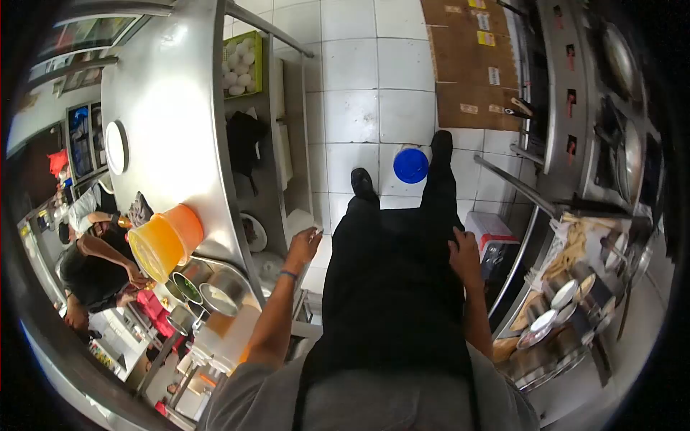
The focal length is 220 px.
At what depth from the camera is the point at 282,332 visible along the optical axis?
1.325 feet

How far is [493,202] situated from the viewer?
109.5cm

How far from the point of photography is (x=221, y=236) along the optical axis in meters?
0.487

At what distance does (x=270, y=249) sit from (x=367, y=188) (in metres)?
0.607

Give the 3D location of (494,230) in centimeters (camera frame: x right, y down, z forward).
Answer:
(78.8, 11.5, 94.2)

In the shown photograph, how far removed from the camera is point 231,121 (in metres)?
0.681

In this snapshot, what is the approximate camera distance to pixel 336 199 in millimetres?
1316

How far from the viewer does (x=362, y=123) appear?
43.39 inches

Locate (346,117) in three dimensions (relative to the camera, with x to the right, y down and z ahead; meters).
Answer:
(0.025, -0.475, 1.104)

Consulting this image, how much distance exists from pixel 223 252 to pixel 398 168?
0.781 meters

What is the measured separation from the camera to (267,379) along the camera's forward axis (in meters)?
0.205

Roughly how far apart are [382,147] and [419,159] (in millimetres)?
257

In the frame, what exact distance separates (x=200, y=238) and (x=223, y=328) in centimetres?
26.4

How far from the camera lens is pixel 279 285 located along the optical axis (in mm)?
472

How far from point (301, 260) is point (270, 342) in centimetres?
21.8

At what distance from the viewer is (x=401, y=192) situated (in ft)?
3.990

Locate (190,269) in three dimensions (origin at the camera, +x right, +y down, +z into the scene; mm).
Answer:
(-418, 172, 492)

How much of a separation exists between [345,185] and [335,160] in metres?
0.153
